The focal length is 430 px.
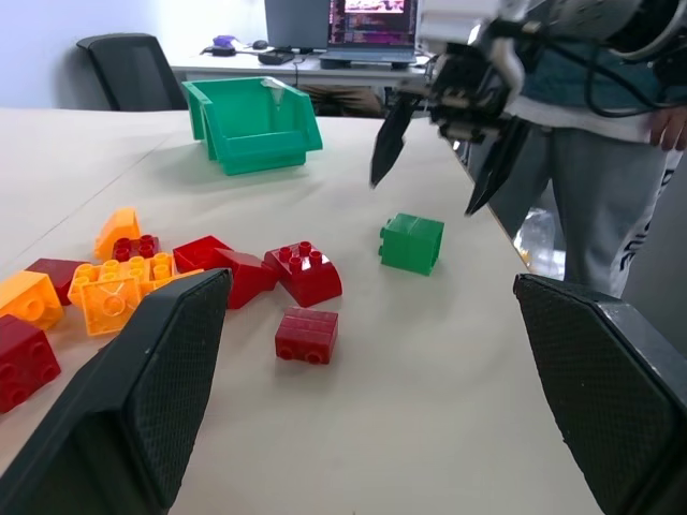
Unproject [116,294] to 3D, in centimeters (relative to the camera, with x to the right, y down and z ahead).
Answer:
(-13.1, 2.1, 24.4)

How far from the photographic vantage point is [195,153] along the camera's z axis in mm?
571

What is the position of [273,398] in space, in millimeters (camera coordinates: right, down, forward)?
(-37, 74, 223)

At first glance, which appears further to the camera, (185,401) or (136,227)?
(136,227)

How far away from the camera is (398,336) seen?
269mm

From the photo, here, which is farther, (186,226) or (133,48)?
(133,48)

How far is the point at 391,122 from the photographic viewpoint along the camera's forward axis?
0.346 metres

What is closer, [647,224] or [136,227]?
[136,227]

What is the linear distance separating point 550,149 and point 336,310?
760 mm

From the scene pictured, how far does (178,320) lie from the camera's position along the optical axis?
0.233ft

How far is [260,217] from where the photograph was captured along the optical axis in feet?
1.327

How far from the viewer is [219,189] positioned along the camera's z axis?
1.532ft

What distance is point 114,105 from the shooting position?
990mm

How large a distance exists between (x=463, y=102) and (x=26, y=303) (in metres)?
0.296

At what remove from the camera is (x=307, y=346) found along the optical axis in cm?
23.2

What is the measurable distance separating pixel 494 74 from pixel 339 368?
8.24 inches

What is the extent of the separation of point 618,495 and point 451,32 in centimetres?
26.3
